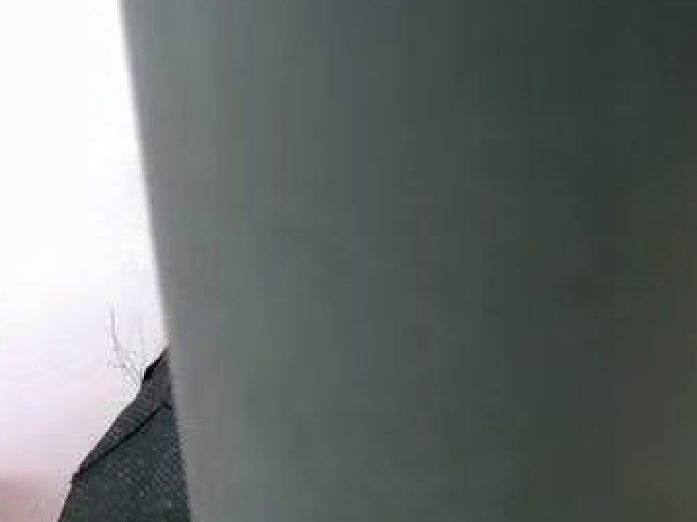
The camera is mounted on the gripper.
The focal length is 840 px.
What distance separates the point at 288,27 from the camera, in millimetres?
roughly 46 mm
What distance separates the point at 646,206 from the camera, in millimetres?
roughly 46 mm
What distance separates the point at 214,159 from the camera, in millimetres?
roughly 51 mm
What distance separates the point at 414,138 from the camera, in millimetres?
roughly 46 mm
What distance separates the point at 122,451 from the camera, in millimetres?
roughly 77 mm
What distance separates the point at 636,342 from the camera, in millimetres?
roughly 48 mm
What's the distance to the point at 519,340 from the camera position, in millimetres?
roughly 49 mm
